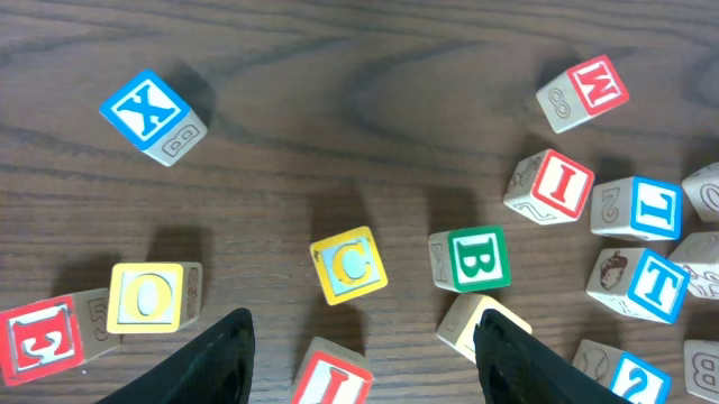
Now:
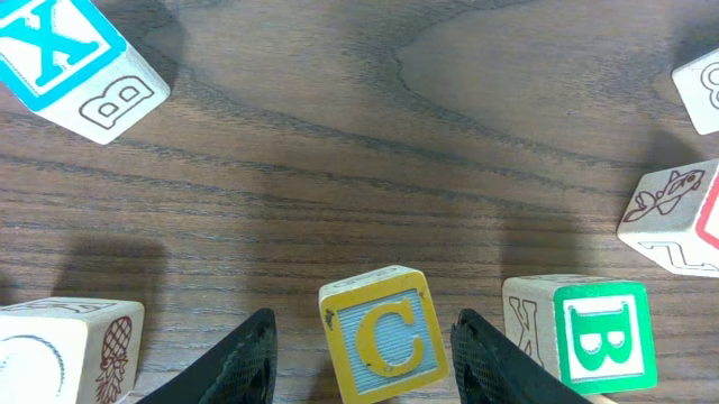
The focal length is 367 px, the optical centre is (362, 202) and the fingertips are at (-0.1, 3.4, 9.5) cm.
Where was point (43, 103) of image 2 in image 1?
[146, 145]
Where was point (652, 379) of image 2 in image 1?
[507, 280]
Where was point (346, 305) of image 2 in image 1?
[326, 247]
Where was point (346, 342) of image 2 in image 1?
[327, 268]
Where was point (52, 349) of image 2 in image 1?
[164, 280]
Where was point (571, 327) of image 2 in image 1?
[458, 253]
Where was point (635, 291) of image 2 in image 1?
[495, 230]
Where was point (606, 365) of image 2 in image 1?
[479, 274]
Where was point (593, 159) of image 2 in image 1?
[486, 155]
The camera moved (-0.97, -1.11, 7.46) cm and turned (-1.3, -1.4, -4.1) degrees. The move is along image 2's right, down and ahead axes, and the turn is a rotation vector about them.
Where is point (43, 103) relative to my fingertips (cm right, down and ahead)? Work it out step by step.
In image 1: (146, 145)
Lens distortion: small
Corrected for the turn = (146, 145) rotated by (1.3, 1.4, 4.1) degrees = (162, 122)
Shift in x = 162 − 43 = 119 px
Pixels from centre = 162 − 362 = -200 px
Depth = (focal length × move right − pixels from centre × move ahead) / shift = (367 × (-0.97) − (-200) × 7.46) / 119 = (-355.99 − (-1492)) / 119 = 1136.01 / 119 = 9.5 cm
Right of the camera = (x − centre x) × depth / focal length = (43 − 362) × 9.5 / 367 = -8.3 cm
Down from the camera = (y − centre y) × depth / focal length = (103 − 202) × 9.5 / 367 = -2.6 cm
From the fingertips = (right, down, depth) − fingertips = (-8.3, -2.6, 9.5) − (-0.1, 3.4, 9.5) = (-8.2, -6.0, 0.0) cm
If I closed now, would that point be between the fingertips? no
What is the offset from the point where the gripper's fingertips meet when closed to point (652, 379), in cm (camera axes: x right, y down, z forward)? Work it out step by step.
In image 1: (507, 280)
Lens distortion: small
Corrected for the turn = (507, 280) rotated by (1.3, 1.4, 4.1) degrees = (511, 283)
Shift in x = 511 − 652 = -141 px
Pixels from centre = 511 − 362 = 149 px
Depth = (focal length × move right − pixels from centre × move ahead) / shift = (367 × (-0.97) − 149 × 7.46) / (-141) = (-355.99 − 1111.54) / (-141) = -1467.53 / (-141) = 10.4 cm
Right of the camera = (x − centre x) × depth / focal length = (652 − 362) × 10.4 / 367 = 8.2 cm
Down from the camera = (y − centre y) × depth / focal length = (379 − 202) × 10.4 / 367 = 5.0 cm
From the fingertips = (right, down, depth) − fingertips = (8.2, 5.0, 10.4) − (-0.1, 3.4, 9.5) = (8.3, 1.6, 0.9) cm
If I closed now, would that point be between the fingertips? no
